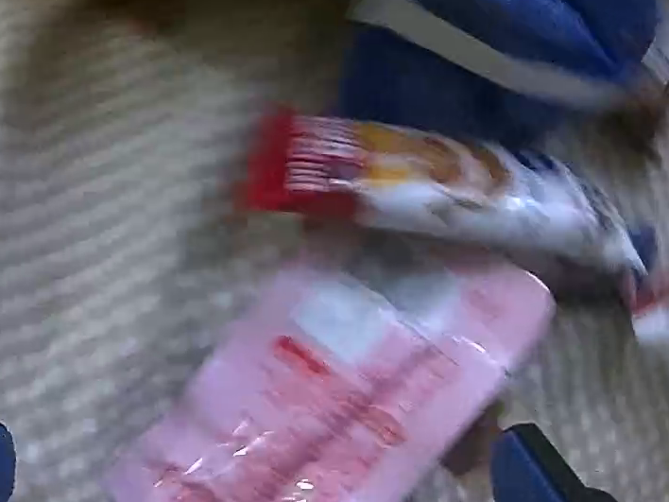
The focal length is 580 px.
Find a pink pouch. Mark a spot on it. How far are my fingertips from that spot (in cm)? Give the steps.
Where the fingertips would meet: pixel (249, 413), depth ≈ 13.1 cm
Pink pouch: pixel (370, 353), depth ≈ 13.5 cm
Ahead = object depth - fingertip depth = 13.5 - 13.1 = 0.4 cm
Right of the fingertips ≈ 2.9 cm
Down from the fingertips ≈ -1.3 cm
Distance = sqrt(ahead^2 + right^2 + down^2) = sqrt(0.4^2 + 2.9^2 + (-1.3)^2) = 3.2 cm
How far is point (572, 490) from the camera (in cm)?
8.0
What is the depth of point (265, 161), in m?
0.128
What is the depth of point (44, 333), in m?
0.137
